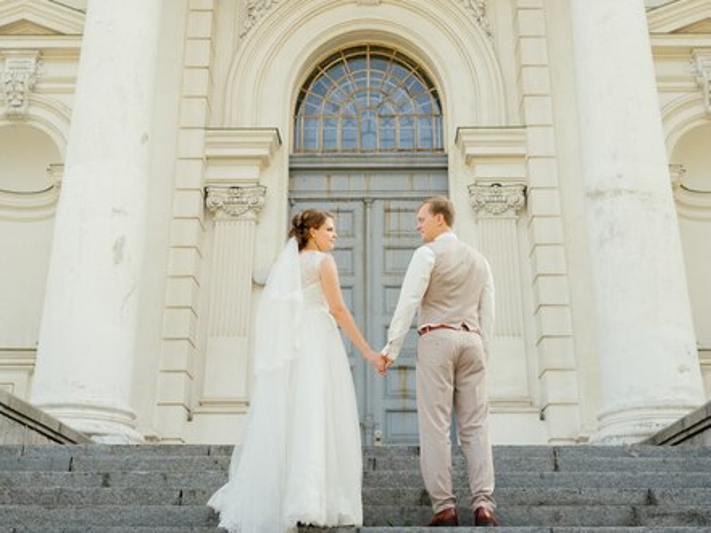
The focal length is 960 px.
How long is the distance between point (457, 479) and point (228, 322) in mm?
6801

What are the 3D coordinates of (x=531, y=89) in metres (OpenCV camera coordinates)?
(2.56, -2.58, 13.92)

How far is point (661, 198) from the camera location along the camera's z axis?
10.5m

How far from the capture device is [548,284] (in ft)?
42.0

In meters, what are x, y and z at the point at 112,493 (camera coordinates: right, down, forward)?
(-1.60, 1.49, 6.31)

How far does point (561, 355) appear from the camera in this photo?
40.8 feet

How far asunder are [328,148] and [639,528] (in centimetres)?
1011

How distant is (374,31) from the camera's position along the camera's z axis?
14.9 metres

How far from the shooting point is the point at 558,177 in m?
13.4

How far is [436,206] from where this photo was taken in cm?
590

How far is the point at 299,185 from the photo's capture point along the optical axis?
1441cm

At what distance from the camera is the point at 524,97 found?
45.6 feet

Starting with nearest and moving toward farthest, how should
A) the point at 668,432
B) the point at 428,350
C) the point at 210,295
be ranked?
the point at 428,350 < the point at 668,432 < the point at 210,295

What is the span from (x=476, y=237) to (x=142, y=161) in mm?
4860

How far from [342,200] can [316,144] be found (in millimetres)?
1025

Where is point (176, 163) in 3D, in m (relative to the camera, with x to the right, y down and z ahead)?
(-2.53, -1.46, 13.63)

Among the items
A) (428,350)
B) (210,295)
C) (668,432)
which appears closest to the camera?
(428,350)

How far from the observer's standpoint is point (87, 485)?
6.72 metres

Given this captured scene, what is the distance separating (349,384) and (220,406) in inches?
292

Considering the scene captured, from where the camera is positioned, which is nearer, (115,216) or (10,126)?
(115,216)

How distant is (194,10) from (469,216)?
17.1ft

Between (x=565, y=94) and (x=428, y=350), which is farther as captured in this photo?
(x=565, y=94)

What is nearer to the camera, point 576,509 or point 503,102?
point 576,509
